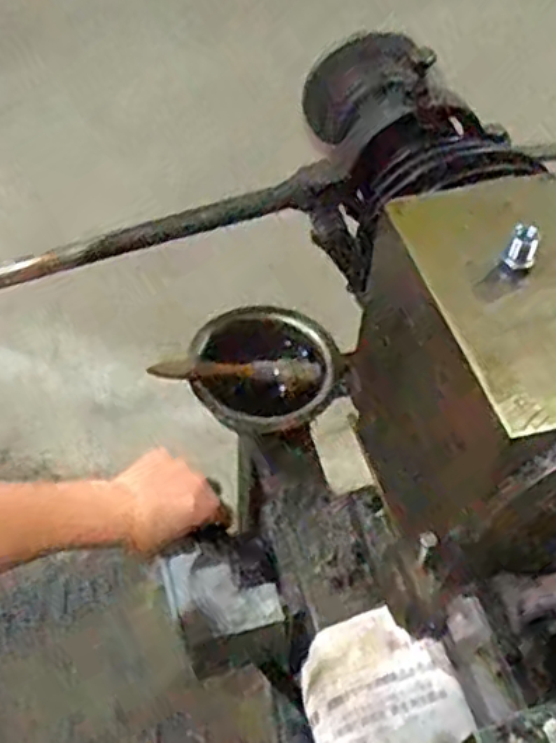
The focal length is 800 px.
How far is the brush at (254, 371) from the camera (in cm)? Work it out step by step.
Opposite edges: (148, 373), (322, 376)
Physical size parallel to the image plane ≈ 15.4 cm
Size in the image = √((322 − 148)² + (376 − 373)²) = 174 px
Distance from the camera = focal length × physical size / size in the image = 800 × 15.4 / 174 = 70.8 cm
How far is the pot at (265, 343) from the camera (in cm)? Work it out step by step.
Opposite edges: (188, 354), (342, 355)
Physical size parallel to the image plane ≈ 13.8 cm
Size in the image = √((342 − 188)² + (355 − 354)²) = 154 px
Distance from the camera = focal length × physical size / size in the image = 800 × 13.8 / 154 = 71.7 cm
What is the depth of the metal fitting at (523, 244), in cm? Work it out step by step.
Opposite edges: (528, 223), (514, 272)
Physical size parallel to the image plane ≈ 2.6 cm
Size in the image = √((528 − 514)² + (272 − 223)²) = 51 px
Distance from the camera = focal length × physical size / size in the image = 800 × 2.6 / 51 = 40.8 cm
